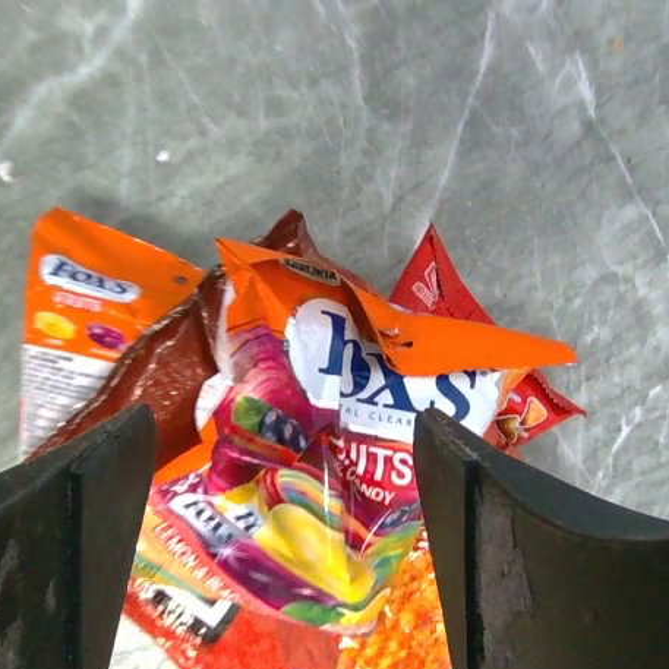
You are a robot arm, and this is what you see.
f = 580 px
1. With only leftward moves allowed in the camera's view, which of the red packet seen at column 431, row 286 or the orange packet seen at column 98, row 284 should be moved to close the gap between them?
the red packet
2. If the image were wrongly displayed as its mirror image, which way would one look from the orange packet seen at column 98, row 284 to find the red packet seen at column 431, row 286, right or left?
left
